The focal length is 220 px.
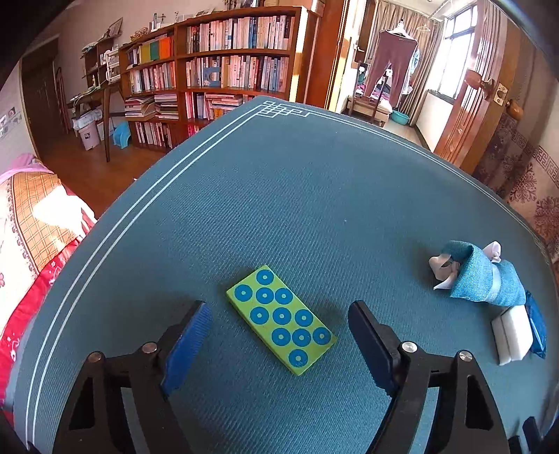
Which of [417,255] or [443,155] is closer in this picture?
[417,255]

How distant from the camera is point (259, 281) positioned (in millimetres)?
119

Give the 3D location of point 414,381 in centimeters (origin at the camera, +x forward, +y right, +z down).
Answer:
(5.2, 4.5, 4.5)

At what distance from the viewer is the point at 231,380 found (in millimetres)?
100

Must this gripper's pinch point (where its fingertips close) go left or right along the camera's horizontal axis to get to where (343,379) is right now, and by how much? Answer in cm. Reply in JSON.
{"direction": "right", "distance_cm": 3.7}

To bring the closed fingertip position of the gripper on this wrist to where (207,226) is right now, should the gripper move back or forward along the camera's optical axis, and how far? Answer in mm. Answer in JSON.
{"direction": "forward", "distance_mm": 28}

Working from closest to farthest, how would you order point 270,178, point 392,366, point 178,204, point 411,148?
1. point 392,366
2. point 178,204
3. point 270,178
4. point 411,148

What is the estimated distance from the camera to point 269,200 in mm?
178

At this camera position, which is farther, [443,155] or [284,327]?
[443,155]

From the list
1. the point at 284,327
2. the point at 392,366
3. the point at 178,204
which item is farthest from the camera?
the point at 178,204

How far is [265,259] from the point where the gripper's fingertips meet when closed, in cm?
3.2

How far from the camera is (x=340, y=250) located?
0.508ft

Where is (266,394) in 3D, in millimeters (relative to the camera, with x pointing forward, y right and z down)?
(98, -8, 81)

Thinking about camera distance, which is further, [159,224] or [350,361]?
[159,224]

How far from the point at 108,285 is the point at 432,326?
24.3 centimetres

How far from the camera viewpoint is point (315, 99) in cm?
101.9

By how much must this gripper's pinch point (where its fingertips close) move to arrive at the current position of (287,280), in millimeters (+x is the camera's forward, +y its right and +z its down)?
(8, 4, -12)

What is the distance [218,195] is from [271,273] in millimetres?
94

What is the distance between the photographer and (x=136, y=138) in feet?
4.975

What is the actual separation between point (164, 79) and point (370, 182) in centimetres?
168.1

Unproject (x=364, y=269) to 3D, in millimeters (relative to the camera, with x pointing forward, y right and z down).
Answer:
(147, 61, 16)

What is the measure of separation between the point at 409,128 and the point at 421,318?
396.1 cm

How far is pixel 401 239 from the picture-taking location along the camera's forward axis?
0.546 feet

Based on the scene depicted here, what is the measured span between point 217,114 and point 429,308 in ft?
4.716

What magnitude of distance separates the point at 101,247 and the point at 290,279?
16.0 centimetres

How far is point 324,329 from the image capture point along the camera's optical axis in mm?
106

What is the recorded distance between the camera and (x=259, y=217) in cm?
16.6
